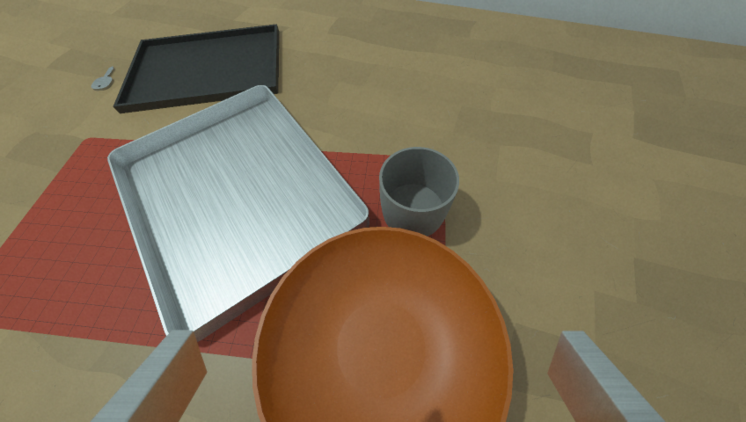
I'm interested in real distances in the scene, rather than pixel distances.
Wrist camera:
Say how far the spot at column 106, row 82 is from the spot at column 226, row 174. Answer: Approx. 28.1 cm
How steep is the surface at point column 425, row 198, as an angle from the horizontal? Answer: Approx. 0°
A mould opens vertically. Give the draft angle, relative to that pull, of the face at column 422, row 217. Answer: Approx. 0°
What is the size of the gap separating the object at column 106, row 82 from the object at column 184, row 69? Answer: Approx. 2.9 cm
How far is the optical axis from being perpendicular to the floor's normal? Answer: Approx. 61°
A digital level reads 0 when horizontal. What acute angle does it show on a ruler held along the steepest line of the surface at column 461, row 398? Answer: Approx. 37°
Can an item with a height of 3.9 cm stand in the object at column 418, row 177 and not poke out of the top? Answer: Yep
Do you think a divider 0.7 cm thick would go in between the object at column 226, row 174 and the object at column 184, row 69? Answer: Yep
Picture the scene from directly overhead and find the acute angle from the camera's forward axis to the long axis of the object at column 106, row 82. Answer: Approx. 2°
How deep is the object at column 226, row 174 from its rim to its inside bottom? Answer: Approx. 2.3 cm
